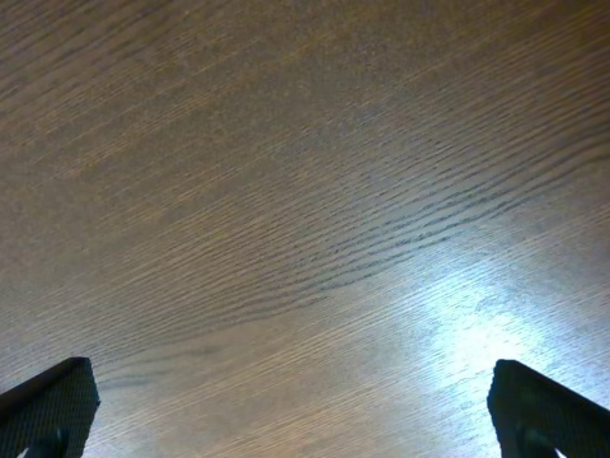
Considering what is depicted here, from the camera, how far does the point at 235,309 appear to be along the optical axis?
25.5 centimetres

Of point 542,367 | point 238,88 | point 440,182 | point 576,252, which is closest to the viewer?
point 238,88

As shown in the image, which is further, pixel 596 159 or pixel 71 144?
pixel 596 159

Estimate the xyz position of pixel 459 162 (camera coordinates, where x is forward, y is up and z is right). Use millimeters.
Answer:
(235, 38, 87)

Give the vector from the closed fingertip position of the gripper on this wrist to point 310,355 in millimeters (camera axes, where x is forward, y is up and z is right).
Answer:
(174, -48, 8)

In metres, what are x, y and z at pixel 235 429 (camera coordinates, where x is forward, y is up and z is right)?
(0.283, -0.139, -0.048)

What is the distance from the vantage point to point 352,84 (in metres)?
0.22

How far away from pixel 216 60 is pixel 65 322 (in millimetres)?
182

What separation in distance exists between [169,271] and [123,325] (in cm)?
4.8

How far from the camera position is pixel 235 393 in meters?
0.27

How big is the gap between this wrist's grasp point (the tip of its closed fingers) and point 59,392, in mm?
47

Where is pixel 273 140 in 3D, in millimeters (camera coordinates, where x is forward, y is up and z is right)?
(224, 48, -17)

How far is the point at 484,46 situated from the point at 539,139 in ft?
0.20

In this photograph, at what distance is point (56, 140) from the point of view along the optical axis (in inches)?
8.47

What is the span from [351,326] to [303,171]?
10.4cm

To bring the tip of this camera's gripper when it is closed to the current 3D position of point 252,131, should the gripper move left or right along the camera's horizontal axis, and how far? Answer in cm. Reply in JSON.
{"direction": "left", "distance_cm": 2.5}

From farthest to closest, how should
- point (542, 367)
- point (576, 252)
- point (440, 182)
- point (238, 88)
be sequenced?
point (542, 367) → point (576, 252) → point (440, 182) → point (238, 88)

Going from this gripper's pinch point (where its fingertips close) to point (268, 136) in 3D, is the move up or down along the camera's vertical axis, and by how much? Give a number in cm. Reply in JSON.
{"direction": "up", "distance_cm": 8.5}

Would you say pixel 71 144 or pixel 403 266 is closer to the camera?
pixel 71 144

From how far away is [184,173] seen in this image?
226 mm

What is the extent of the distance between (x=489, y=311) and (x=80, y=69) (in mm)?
276

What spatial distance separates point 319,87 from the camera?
21.7cm

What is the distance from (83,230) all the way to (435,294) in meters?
0.21

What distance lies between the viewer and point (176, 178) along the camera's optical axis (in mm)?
227

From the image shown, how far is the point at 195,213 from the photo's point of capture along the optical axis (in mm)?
234

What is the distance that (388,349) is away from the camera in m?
0.27

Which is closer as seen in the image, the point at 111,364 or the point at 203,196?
the point at 203,196
